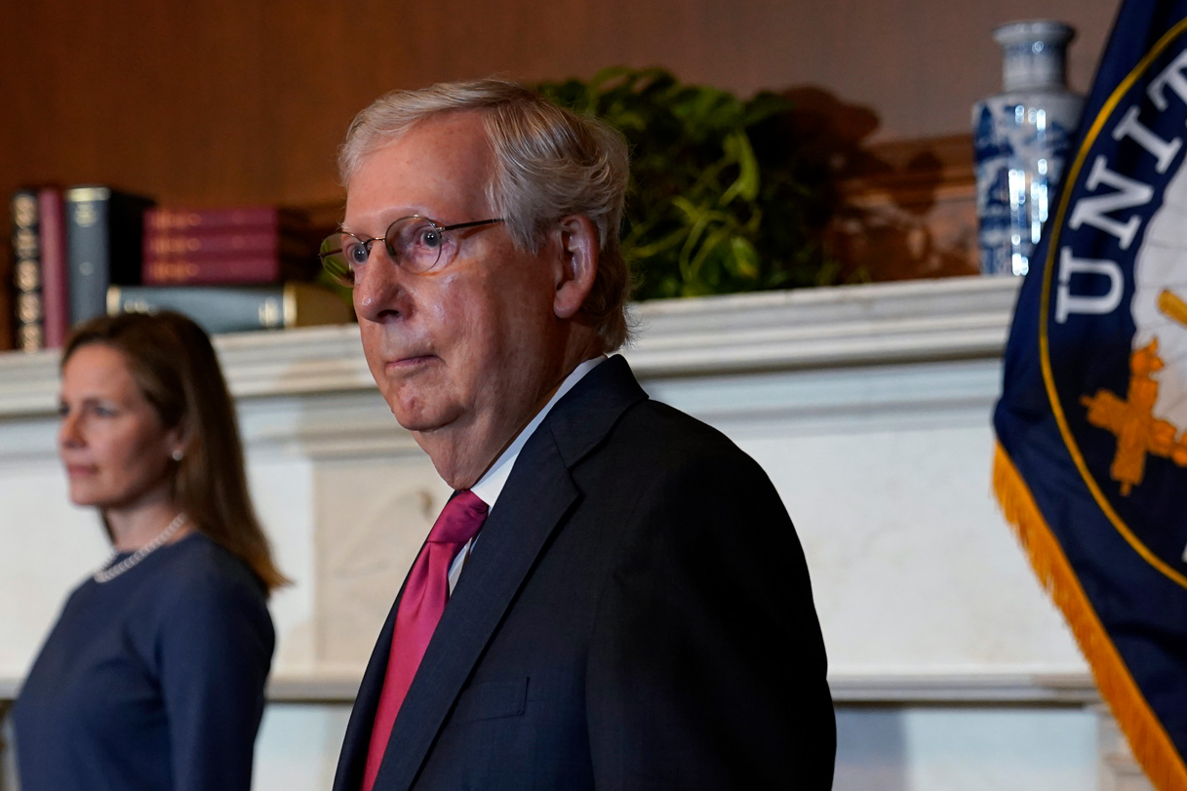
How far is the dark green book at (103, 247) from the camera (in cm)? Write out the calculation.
Edges: (98, 185), (102, 315)
True span ≈ 22.8 cm
Span in the image = √((102 - 98)² + (315 - 185)²) = 130 px
Focal length ≈ 1870 px
Depth = focal length · true span / span in the image = 1870 · 22.8 / 130 = 328.0 cm
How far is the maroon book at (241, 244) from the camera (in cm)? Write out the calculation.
Edges: (143, 243), (316, 241)
True span ≈ 28.8 cm
Span in the image = √((316 - 143)² + (243 - 241)²) = 173 px
Depth = focal length · true span / span in the image = 1870 · 28.8 / 173 = 311.3 cm
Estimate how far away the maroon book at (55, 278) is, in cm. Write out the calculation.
Edges: (51, 187), (57, 349)
True span ≈ 28.9 cm
Span in the image = √((57 - 51)² + (349 - 187)²) = 162 px
Depth = focal length · true span / span in the image = 1870 · 28.9 / 162 = 333.6 cm
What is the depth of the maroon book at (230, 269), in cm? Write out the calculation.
Edges: (143, 270), (320, 270)
True span ≈ 29.4 cm
Span in the image = 320 - 143 = 177 px
Depth = focal length · true span / span in the image = 1870 · 29.4 / 177 = 310.6 cm
